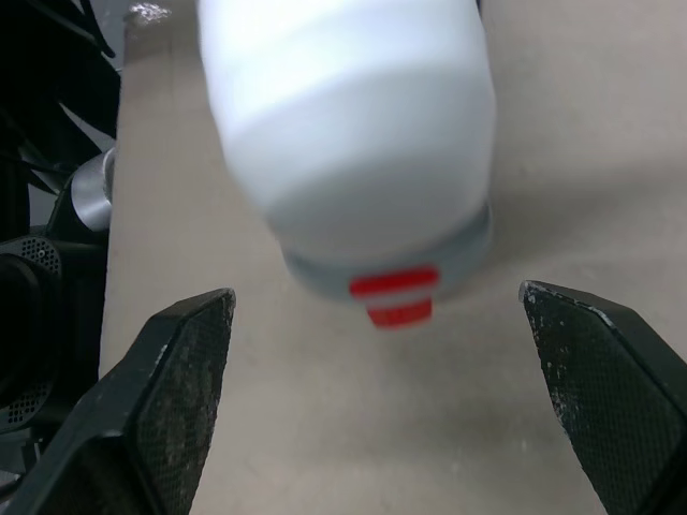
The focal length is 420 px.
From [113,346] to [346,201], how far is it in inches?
5.77

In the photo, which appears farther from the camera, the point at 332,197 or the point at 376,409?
the point at 376,409

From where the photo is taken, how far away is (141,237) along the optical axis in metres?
0.19

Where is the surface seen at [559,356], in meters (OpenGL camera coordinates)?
(0.044, -0.020, -0.085)

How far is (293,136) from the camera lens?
6.5 centimetres

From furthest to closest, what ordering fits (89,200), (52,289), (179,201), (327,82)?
1. (89,200)
2. (52,289)
3. (179,201)
4. (327,82)

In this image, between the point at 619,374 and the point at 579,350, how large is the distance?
0.01 meters

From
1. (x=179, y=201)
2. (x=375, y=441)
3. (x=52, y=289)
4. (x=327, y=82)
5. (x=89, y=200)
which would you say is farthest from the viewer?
(x=89, y=200)

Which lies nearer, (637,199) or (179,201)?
(637,199)

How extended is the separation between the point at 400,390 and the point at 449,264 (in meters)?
0.07

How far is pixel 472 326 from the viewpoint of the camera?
0.446 feet

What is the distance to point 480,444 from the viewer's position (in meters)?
0.12

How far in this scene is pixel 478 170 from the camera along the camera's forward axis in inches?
3.01

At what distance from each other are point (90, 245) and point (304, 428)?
0.26 metres

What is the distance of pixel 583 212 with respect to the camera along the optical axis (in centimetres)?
14.0

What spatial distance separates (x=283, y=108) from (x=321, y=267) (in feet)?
0.11

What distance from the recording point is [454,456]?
4.88 inches

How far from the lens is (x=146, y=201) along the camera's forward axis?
19.1 centimetres

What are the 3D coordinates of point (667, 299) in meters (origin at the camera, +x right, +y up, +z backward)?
(0.099, -0.013, -0.125)

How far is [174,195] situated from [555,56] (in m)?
0.17

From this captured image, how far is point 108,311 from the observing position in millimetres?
178

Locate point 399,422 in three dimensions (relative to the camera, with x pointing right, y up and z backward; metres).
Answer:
(0.019, -0.053, -0.134)

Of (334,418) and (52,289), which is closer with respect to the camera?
(334,418)
